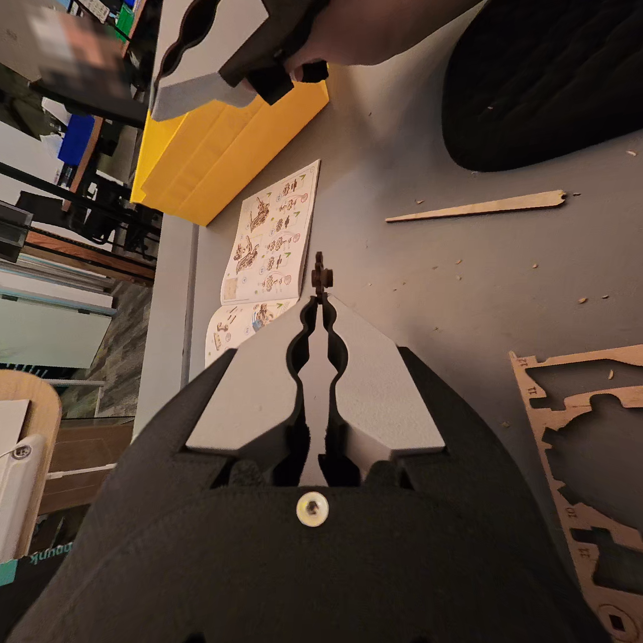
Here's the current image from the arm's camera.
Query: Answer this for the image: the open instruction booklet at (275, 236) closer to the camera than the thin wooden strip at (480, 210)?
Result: No
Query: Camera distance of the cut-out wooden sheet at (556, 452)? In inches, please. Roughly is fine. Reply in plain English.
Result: From the viewpoint of this photo, the cut-out wooden sheet at (556, 452) is 5 inches away.
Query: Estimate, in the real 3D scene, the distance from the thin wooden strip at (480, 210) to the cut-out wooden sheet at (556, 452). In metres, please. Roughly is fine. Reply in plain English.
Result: The cut-out wooden sheet at (556, 452) lies at a distance from the thin wooden strip at (480, 210) of about 0.14 metres.
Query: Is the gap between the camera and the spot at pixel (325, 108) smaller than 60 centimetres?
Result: Yes
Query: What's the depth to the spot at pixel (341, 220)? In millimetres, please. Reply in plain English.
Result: The distance between the lens and the spot at pixel (341, 220) is 247 millimetres.
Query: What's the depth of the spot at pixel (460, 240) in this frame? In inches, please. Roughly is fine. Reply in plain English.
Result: Looking through the camera, the spot at pixel (460, 240) is about 7 inches away.
